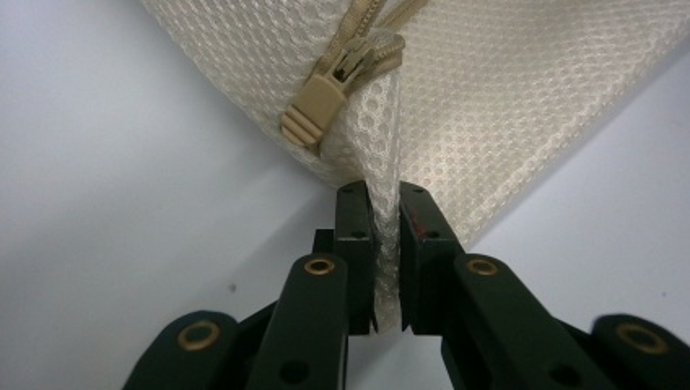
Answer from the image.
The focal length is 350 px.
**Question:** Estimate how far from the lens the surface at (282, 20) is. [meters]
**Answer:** Somewhere near 0.086 meters.

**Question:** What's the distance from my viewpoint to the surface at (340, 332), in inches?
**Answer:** Estimated at 2.1 inches.

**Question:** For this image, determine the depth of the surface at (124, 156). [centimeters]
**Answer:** Roughly 11.2 centimeters from the viewpoint.

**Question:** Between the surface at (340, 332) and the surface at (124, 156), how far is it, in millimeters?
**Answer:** About 97 millimeters apart.

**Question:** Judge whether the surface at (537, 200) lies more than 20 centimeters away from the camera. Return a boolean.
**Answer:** False

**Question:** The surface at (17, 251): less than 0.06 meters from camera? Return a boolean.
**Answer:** False

